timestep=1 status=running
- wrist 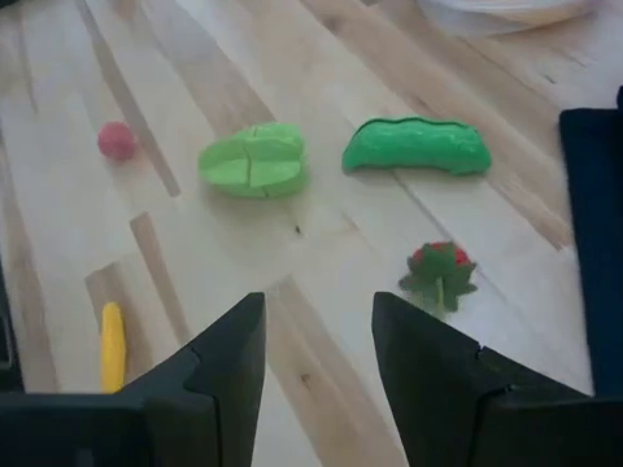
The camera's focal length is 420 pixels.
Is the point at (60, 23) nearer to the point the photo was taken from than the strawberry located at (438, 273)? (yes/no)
No.

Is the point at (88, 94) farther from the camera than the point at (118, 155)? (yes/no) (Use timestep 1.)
Yes.

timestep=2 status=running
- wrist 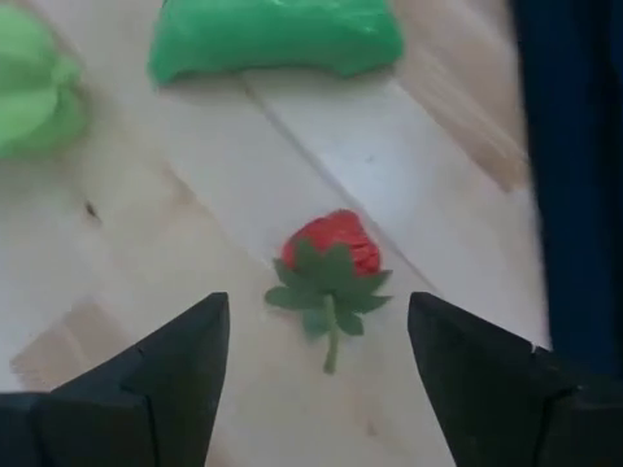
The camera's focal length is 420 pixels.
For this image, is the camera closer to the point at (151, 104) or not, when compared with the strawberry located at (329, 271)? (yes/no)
No.

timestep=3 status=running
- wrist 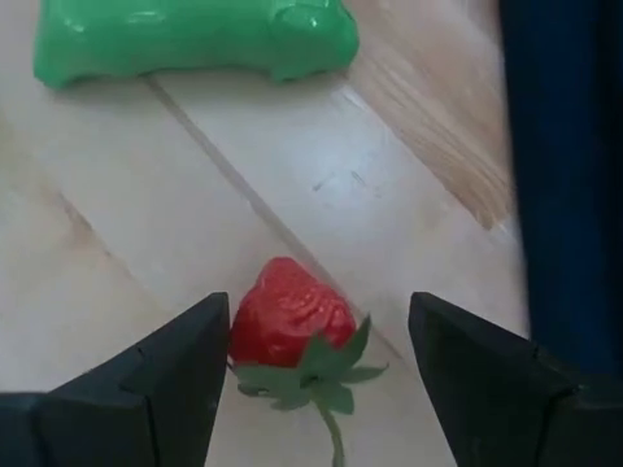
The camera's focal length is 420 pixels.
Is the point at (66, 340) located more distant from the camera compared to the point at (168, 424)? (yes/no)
Yes.

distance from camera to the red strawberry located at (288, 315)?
Close to 102 mm.

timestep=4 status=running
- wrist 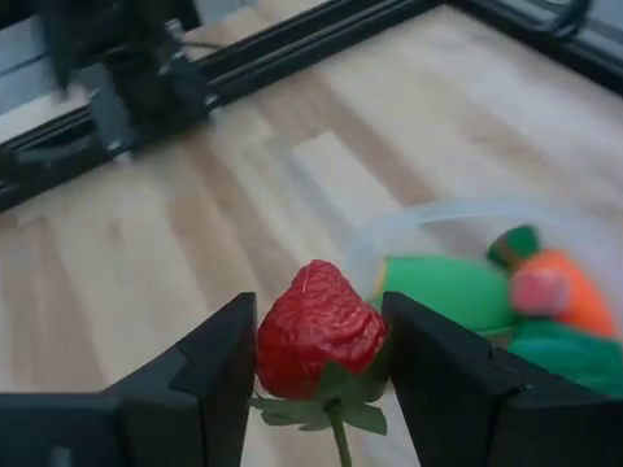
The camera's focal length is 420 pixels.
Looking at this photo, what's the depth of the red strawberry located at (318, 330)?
I'd estimate 90 mm.

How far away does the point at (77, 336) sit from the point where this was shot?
316 mm, roughly.

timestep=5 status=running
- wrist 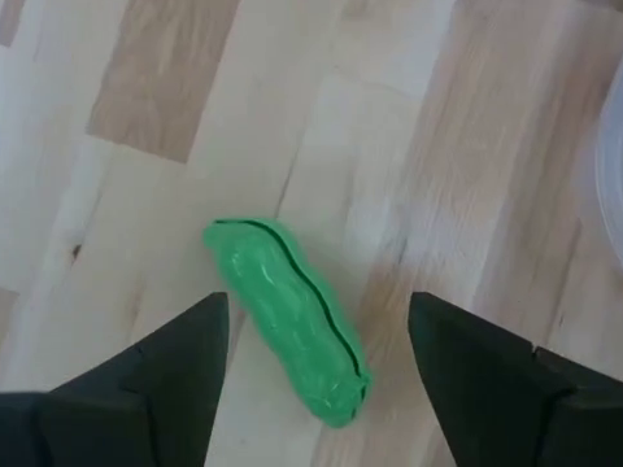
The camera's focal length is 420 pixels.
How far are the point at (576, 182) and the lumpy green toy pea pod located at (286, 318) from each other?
Approximately 134 mm.

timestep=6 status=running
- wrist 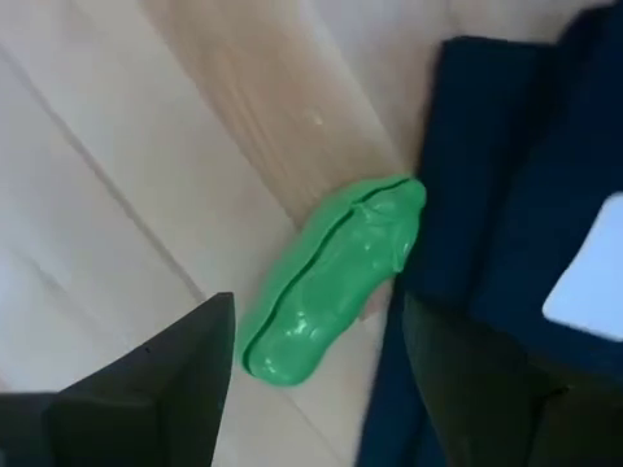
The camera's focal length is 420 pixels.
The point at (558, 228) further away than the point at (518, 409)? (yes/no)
Yes.

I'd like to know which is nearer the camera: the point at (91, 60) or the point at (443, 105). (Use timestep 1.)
The point at (443, 105) is nearer the lens.

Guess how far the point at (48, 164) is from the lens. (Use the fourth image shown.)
Looks like 405 mm.

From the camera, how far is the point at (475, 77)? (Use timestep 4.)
Its depth is about 434 mm.

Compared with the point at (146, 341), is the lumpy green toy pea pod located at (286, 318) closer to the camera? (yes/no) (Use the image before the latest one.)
No.

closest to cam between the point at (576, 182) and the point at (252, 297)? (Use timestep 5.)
Looks like the point at (252, 297).

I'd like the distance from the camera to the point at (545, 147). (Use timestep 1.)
291 mm.

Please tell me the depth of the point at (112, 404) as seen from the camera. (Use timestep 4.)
Somewhere near 34 mm.

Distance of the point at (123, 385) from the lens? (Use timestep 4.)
60 mm.

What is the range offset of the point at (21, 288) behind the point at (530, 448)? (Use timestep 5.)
It's 106 mm farther away.

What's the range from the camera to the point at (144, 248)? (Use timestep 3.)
I'd estimate 122 mm.

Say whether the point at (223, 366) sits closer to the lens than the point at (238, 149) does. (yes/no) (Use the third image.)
Yes.

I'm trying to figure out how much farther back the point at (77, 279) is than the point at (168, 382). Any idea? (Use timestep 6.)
Roughly 93 mm.

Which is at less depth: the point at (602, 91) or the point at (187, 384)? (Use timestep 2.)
the point at (187, 384)

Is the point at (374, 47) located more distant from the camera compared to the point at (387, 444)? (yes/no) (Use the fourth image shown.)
Yes.

